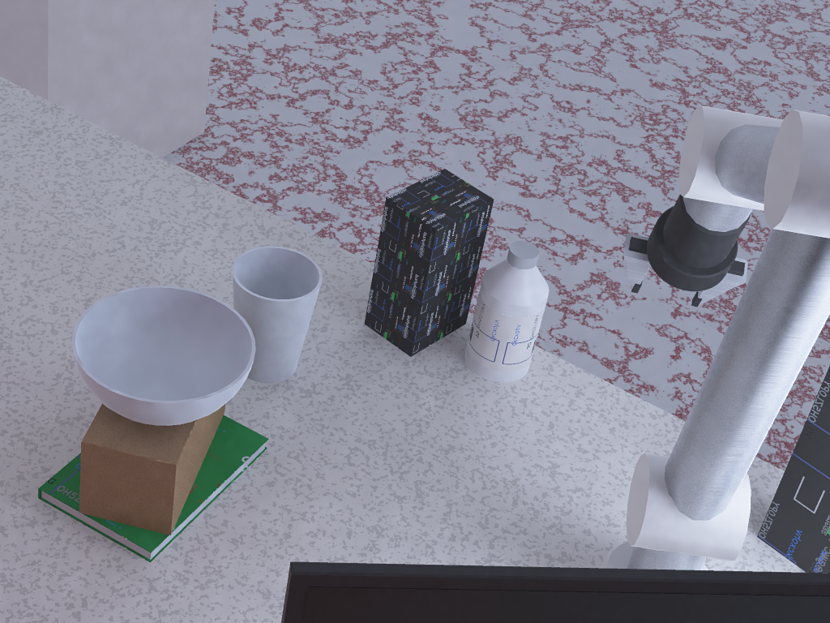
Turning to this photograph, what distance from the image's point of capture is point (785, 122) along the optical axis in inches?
39.67

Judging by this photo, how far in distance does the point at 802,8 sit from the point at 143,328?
348.5 cm

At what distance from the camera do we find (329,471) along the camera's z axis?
4.671ft

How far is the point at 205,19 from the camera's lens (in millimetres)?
3211

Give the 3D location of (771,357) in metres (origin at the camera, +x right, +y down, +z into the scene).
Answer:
(0.255, 0.033, 1.087)

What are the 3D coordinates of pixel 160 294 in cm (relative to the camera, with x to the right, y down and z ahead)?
(-22.5, -1.5, 134.9)

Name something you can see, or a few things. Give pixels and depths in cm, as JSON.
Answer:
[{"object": "bottle", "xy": [507, 316], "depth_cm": 151.1}, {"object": "bowl", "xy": [163, 353], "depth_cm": 135.5}]

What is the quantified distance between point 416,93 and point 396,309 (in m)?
2.207

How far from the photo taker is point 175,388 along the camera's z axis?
4.358 feet

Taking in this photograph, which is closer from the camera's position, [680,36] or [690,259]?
[690,259]

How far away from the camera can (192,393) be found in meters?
1.326

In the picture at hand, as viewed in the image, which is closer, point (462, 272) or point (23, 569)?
point (23, 569)

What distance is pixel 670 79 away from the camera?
395.9cm

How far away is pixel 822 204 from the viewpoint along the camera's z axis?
3.161ft

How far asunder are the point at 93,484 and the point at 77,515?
0.051m

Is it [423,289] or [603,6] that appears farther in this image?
[603,6]

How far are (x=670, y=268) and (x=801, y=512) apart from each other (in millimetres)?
253

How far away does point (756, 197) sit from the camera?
115.5cm
